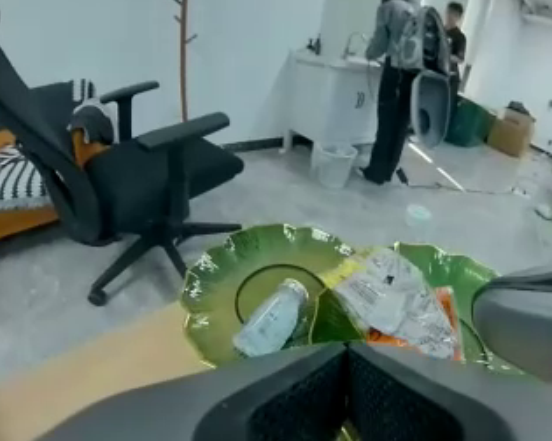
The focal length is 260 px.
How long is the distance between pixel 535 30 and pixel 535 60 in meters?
0.593

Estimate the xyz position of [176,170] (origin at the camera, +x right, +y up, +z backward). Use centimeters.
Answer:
(-27.0, 13.0, -71.5)

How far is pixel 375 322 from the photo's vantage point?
0.428 feet

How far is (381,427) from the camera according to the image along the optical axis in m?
0.075

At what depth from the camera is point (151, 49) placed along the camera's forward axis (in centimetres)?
141.2

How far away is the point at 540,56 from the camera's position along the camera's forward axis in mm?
2789

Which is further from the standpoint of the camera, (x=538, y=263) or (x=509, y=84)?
(x=509, y=84)

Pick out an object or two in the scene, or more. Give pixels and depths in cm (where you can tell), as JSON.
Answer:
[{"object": "dish", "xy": [221, 268], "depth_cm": 30.9}, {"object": "black office chair", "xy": [95, 170]}]

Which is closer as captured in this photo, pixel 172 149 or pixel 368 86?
pixel 172 149

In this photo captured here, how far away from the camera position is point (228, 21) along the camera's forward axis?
4.905 feet

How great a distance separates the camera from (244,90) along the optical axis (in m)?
1.818

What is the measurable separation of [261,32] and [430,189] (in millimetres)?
1710

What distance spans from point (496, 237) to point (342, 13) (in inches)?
83.04

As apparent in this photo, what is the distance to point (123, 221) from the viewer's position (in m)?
0.731

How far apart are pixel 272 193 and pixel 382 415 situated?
63.33 inches

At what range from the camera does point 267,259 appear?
332 millimetres

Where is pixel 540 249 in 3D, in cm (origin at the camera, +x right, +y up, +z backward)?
(180.1, -23.1, -125.9)

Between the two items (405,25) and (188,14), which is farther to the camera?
(188,14)
